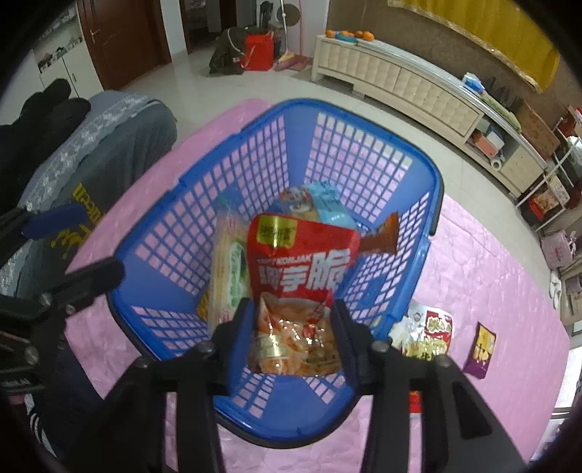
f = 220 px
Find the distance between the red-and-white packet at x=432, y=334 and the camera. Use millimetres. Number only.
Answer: 215
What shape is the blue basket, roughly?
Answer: Rectangular with rounded corners
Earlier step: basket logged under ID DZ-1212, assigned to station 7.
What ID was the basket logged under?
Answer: The basket was logged under ID DZ-1212.
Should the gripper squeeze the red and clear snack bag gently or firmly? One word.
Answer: Gently
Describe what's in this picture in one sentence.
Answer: A black gripper is at a red and clear snack bag over a blue plastic basket holding other packets, on a pink surface in a cluttered room.
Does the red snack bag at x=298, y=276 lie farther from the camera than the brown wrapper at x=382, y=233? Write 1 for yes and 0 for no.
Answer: 0
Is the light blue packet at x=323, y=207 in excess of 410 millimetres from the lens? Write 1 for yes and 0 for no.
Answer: 0
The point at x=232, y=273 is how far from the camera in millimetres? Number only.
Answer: 187
